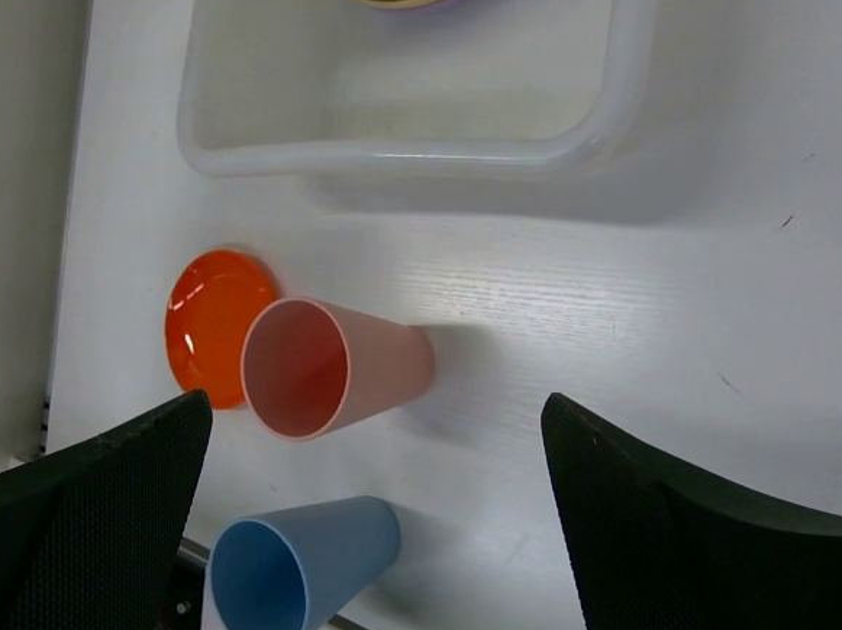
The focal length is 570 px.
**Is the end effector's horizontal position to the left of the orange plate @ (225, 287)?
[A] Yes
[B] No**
[B] No

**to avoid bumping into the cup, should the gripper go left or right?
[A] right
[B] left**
[A] right

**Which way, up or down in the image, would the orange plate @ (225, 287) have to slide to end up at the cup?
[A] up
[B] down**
[B] down

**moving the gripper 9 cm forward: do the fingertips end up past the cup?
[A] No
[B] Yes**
[B] Yes

